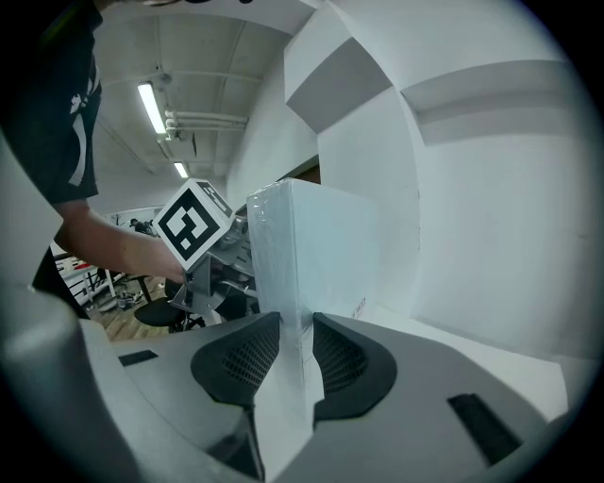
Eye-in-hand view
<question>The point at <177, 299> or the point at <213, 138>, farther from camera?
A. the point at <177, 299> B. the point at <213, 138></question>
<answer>B</answer>
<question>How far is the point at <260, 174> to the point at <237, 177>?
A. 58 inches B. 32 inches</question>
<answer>A</answer>
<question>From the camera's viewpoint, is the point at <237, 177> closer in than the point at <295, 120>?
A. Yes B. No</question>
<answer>B</answer>
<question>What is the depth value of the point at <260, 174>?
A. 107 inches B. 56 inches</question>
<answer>B</answer>
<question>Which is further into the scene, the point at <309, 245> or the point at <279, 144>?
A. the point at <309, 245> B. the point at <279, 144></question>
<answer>B</answer>
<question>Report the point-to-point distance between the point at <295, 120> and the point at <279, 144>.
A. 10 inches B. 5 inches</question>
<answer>A</answer>
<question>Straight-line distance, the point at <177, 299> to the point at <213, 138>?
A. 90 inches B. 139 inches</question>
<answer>B</answer>
